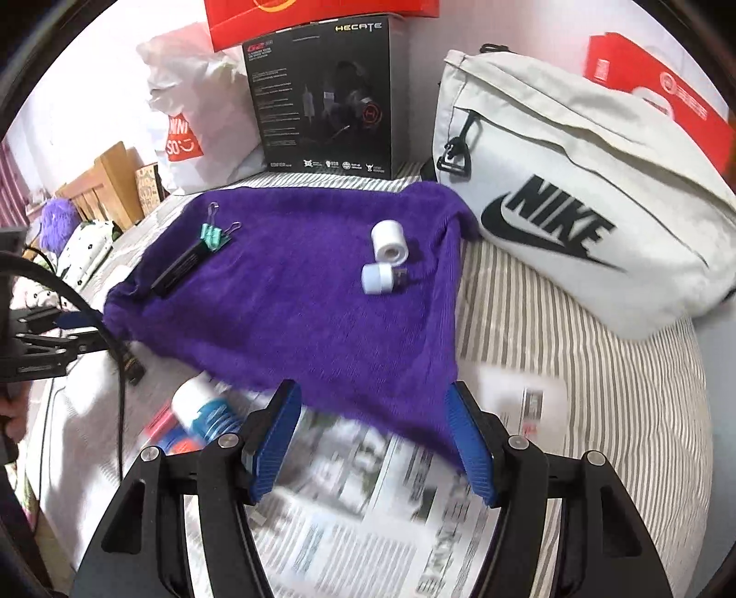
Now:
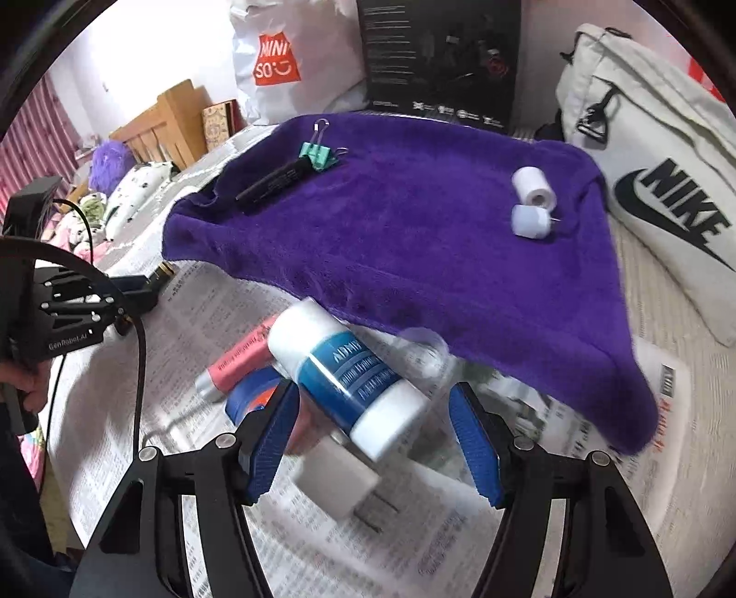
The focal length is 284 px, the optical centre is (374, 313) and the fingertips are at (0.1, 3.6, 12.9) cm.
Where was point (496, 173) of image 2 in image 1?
[364, 228]
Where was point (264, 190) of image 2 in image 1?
[172, 276]
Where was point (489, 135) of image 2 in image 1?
[357, 192]
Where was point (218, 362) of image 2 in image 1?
[149, 424]
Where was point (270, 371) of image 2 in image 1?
[179, 430]
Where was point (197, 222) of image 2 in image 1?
[123, 312]
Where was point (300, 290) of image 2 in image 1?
[199, 365]
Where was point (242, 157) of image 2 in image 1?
[157, 243]
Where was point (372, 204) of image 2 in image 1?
[251, 282]
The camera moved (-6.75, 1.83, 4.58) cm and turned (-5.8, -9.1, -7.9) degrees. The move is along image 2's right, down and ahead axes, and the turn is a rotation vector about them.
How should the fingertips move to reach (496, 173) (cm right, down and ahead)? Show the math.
Same point in image 1: (364, 228)
Lens distortion: too large to triangulate
Estimated depth: about 22.2 cm
Right of the camera: about 11.3 cm
Down from the camera: about -12.9 cm
From the fingertips = (right, down, depth) - fingertips = (11.3, -12.9, 22.2) - (0.1, 3.6, 12.9) = (11.2, -16.5, 9.3) cm
Would the fingertips close on that exact spot? no
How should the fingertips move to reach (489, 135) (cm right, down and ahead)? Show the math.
Same point in image 1: (357, 192)
Lens distortion: too large to triangulate
Estimated depth: about 21.4 cm
Right of the camera: about 10.9 cm
Down from the camera: about -16.8 cm
From the fingertips = (right, down, depth) - fingertips = (10.9, -16.8, 21.4) - (0.1, 3.6, 12.9) = (10.8, -20.4, 8.5) cm
Would the fingertips close on that exact spot? no
